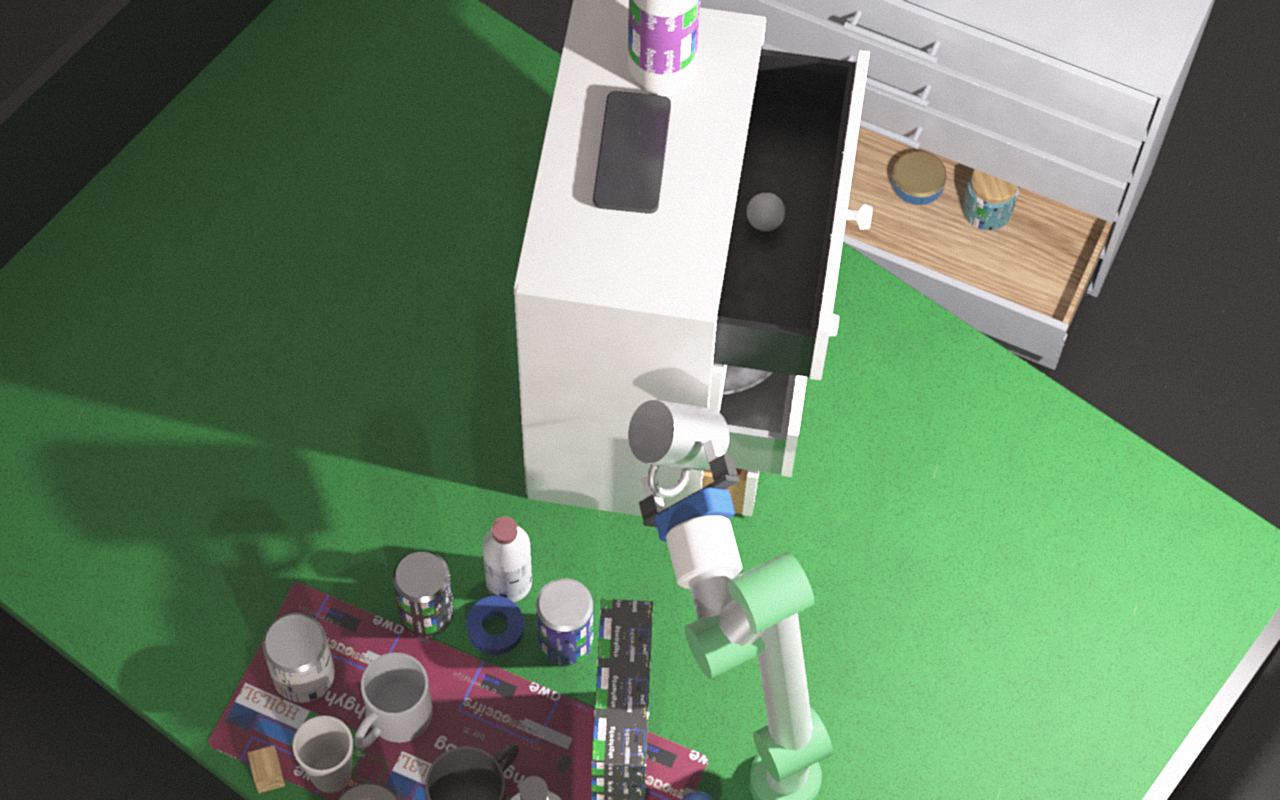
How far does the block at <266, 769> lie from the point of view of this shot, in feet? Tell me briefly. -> The distance from the camera to the block at <266, 769> is 9.9 feet.
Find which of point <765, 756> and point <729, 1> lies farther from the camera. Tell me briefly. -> Comparing point <729, 1> and point <765, 756>, the more distant object is point <729, 1>.
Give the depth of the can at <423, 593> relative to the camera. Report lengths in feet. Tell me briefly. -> The can at <423, 593> appears at a camera distance of 10.0 feet.
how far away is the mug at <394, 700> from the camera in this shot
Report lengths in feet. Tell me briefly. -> The distance between the lens and the mug at <394, 700> is 10.2 feet.
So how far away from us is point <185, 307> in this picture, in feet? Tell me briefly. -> From the viewpoint of this photo, point <185, 307> is 10.9 feet away.
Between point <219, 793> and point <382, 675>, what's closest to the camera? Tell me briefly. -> Out of point <219, 793> and point <382, 675>, closest to the camera is point <382, 675>.
